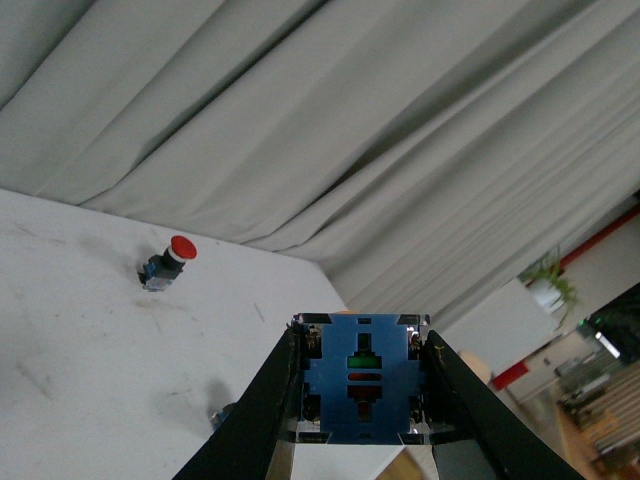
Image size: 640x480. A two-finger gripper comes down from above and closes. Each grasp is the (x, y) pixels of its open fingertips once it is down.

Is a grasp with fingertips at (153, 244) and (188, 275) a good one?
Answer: Yes

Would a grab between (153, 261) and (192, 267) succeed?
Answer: Yes

